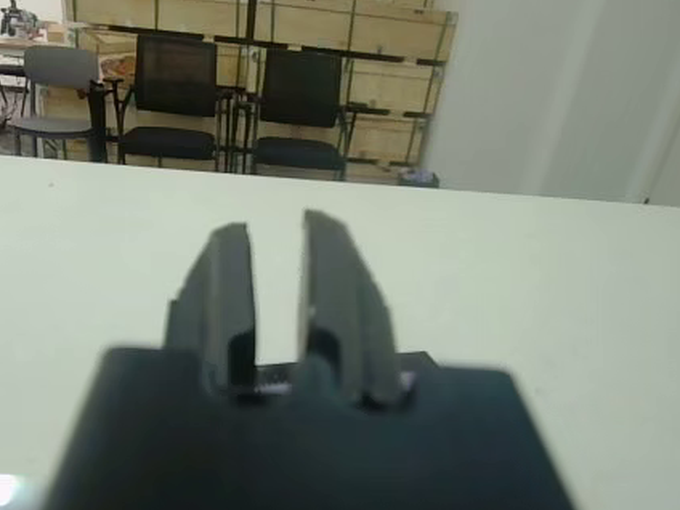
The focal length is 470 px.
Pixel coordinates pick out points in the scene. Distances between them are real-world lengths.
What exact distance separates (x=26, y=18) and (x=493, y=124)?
2622mm

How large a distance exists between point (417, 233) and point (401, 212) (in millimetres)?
62

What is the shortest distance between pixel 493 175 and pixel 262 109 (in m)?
1.25

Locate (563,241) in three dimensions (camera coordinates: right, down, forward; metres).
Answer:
(0.241, -0.014, 0.555)

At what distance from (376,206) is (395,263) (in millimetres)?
156

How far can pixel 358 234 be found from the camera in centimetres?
48.0

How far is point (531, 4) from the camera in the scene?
232.9 cm

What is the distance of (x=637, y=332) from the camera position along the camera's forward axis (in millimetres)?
382

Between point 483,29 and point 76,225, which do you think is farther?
point 483,29

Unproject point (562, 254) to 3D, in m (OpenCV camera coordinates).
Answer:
(0.222, 0.000, 0.513)

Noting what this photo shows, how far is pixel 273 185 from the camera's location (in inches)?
23.58

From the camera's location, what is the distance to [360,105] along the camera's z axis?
2.63 metres

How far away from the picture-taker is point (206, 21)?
7.951 feet

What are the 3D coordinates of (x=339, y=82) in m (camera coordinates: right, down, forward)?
(-0.009, -0.862, 2.417)

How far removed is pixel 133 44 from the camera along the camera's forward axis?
7.693 ft

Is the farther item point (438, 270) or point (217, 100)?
point (217, 100)

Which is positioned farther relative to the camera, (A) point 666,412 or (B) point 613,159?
(B) point 613,159

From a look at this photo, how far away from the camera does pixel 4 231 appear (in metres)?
0.37

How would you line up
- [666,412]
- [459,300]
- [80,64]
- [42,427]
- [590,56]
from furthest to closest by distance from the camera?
[590,56] > [80,64] > [459,300] > [666,412] > [42,427]

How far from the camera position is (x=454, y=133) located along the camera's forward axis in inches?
102.78

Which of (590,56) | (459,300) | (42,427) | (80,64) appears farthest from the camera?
(590,56)

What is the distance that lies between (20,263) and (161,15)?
2.52 m

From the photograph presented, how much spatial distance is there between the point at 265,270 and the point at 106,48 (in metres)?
2.51
